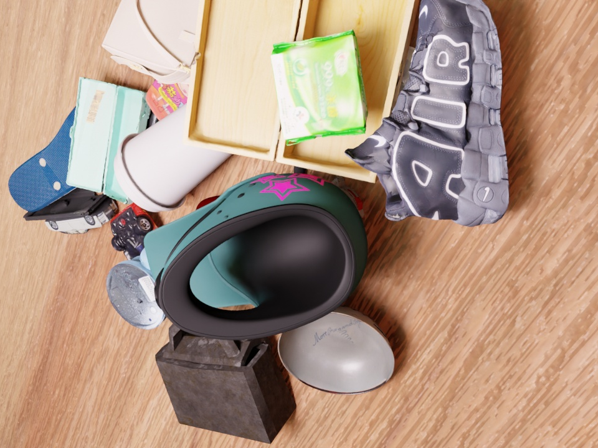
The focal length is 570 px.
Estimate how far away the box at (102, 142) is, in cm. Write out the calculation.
Endpoints: (115, 84), (91, 191)
Physical span ≈ 18.1 cm
Span in the image = √((115 − 91)² + (191 − 84)²) = 110 px
Distance = focal length × physical span / span in the image = 570 × 18.1 / 110 = 93.8 cm
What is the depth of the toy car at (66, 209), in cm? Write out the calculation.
Endpoints: (24, 218), (117, 207)
Physical span ≈ 17.4 cm
Span in the image = √((117 − 24)² + (218 − 207)²) = 94 px
Distance = focal length × physical span / span in the image = 570 × 17.4 / 94 = 105.5 cm
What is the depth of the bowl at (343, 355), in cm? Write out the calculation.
Endpoints: (277, 350), (392, 350)
Physical span ≈ 15.0 cm
Span in the image = 392 − 277 = 115 px
Distance = focal length × physical span / span in the image = 570 × 15.0 / 115 = 74.3 cm
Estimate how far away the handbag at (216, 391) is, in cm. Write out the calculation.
Endpoints: (163, 382), (287, 382)
Physical span ≈ 19.0 cm
Span in the image = 287 − 163 = 124 px
Distance = focal length × physical span / span in the image = 570 × 19.0 / 124 = 87.3 cm
